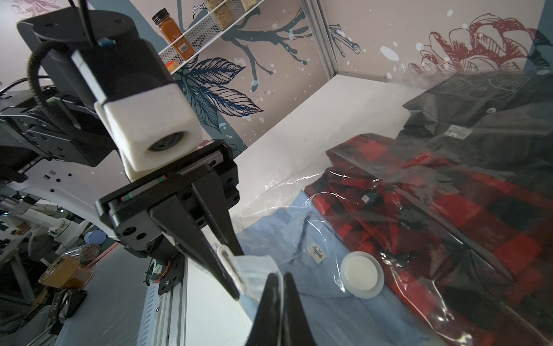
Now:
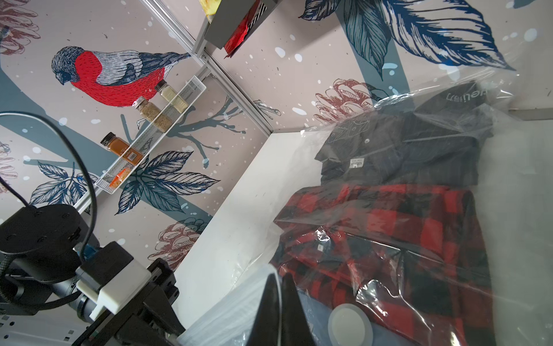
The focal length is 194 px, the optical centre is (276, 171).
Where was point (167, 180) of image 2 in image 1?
[212, 91]
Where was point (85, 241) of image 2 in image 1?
moved
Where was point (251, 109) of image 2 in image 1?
[323, 35]
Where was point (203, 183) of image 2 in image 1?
[246, 107]
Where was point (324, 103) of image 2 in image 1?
[436, 50]
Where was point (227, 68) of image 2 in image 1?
out of view
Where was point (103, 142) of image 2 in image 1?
[155, 18]
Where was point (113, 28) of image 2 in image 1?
out of view
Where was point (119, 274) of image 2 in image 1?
moved
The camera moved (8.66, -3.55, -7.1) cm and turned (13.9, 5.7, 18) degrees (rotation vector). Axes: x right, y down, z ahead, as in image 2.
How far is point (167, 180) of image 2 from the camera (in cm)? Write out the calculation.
In image 1: (212, 91)
Lens distortion: small, but non-square pixels can throw off triangulation
Depth ≈ 76.6 cm
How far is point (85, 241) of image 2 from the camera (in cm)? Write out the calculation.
In image 1: it moved, so can't triangulate
Depth ≈ 19.7 cm
